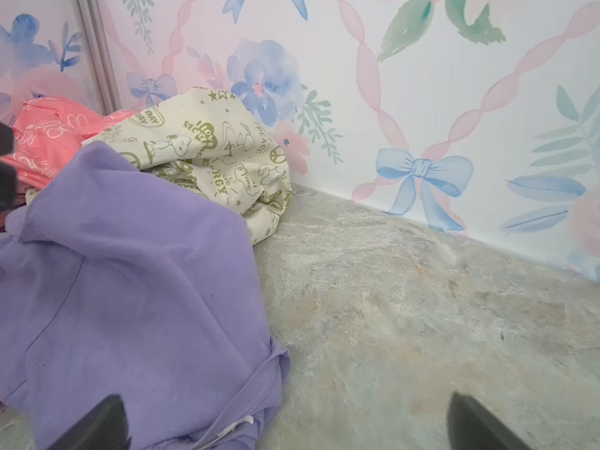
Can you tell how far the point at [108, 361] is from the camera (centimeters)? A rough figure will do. 27
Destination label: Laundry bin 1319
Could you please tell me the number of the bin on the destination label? The bin number on the label is 1319.
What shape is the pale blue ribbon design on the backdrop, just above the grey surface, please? It is shaped like a bow with two loops and hanging tails.
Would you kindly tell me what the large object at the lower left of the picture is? It is a crumpled piece of purple fabric, possibly a garment.
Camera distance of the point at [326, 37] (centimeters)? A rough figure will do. 51
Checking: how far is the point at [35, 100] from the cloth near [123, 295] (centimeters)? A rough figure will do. 54
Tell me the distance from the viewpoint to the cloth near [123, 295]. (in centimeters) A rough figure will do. 28
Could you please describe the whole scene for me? Several pieces of fabric are heaped on the left side of a mottled grey surface, while the right side of the surface is clear. Behind them is a pale backdrop decorated with pastel painted-style designs. Dark, blurry shapes, likely parts of the gripper, show at the bottom and left edges.
